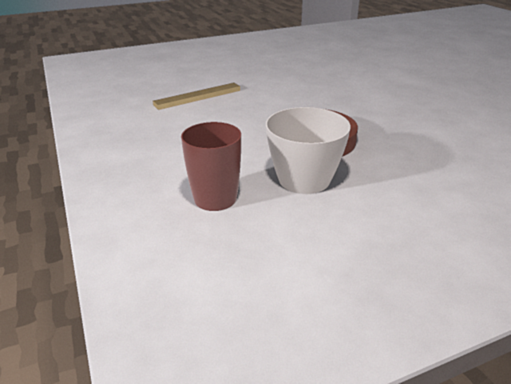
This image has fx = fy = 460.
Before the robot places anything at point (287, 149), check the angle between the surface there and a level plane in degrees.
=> About 83°.
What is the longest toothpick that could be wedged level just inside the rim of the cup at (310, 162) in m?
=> About 0.089 m.
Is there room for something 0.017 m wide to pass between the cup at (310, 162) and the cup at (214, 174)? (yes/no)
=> Yes.
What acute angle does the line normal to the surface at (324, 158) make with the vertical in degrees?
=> About 80°.
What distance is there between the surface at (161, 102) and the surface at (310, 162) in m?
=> About 0.333 m.
